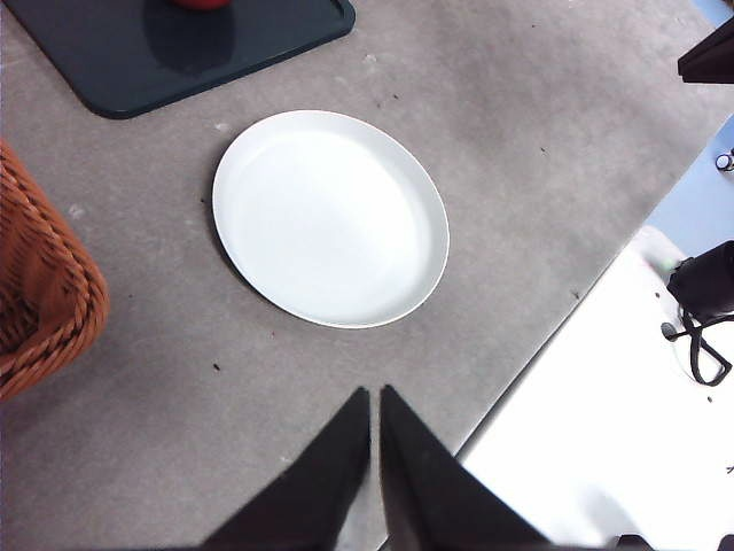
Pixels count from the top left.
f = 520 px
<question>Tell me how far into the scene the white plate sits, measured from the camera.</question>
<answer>41.0 centimeters</answer>
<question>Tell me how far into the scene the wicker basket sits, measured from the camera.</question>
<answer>28.0 centimeters</answer>
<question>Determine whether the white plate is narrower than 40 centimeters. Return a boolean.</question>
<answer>true</answer>
